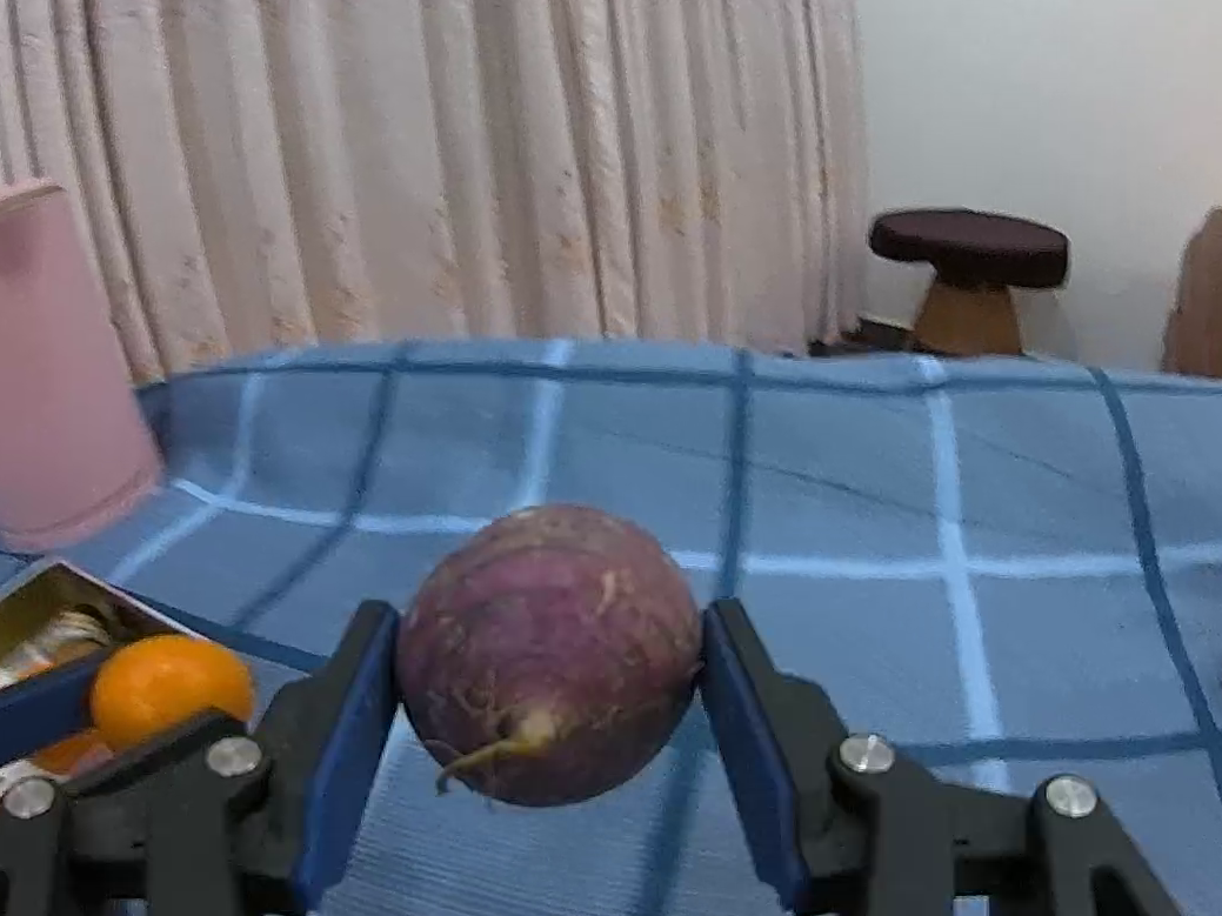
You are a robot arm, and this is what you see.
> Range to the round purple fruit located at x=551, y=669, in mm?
93mm.
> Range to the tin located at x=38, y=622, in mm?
282mm.
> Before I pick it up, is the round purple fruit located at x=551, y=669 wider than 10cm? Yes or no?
No.
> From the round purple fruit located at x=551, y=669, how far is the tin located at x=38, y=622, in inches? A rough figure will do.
13in.
